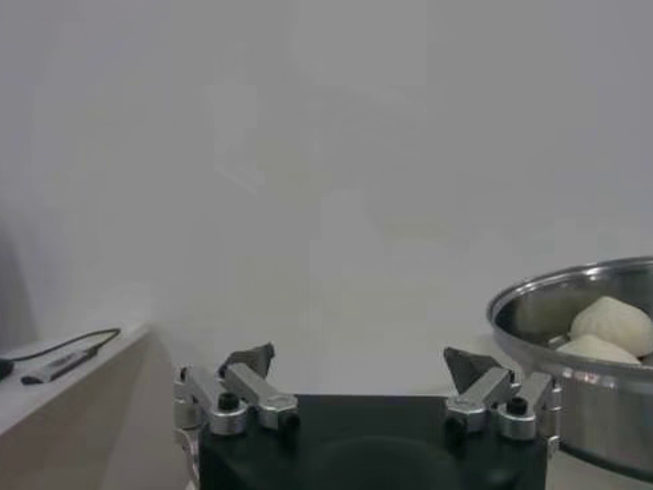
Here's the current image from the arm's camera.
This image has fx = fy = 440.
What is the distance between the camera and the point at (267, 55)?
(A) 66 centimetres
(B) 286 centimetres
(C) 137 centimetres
(A) 66 centimetres
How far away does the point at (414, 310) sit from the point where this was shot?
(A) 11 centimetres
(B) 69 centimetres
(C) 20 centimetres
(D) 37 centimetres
(B) 69 centimetres
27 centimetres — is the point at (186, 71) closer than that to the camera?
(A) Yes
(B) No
(B) No
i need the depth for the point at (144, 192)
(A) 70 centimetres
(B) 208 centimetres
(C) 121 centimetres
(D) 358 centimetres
(A) 70 centimetres
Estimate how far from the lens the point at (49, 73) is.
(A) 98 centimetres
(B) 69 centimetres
(B) 69 centimetres
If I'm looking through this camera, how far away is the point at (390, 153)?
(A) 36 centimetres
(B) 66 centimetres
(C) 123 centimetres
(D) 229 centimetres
(B) 66 centimetres
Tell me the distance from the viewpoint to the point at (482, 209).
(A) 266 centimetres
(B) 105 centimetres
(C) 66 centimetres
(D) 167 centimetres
(C) 66 centimetres
